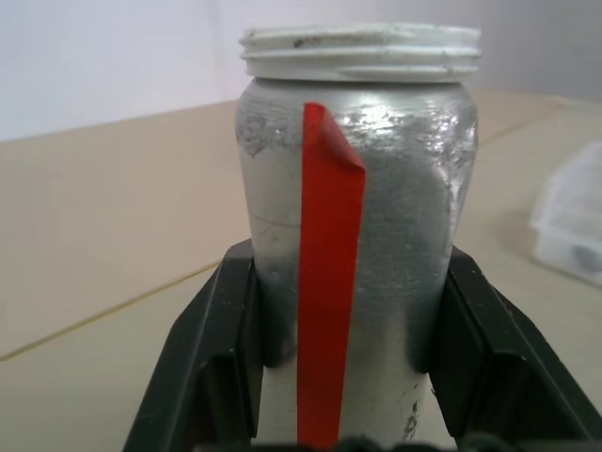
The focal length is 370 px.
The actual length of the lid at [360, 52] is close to 0.039 m.
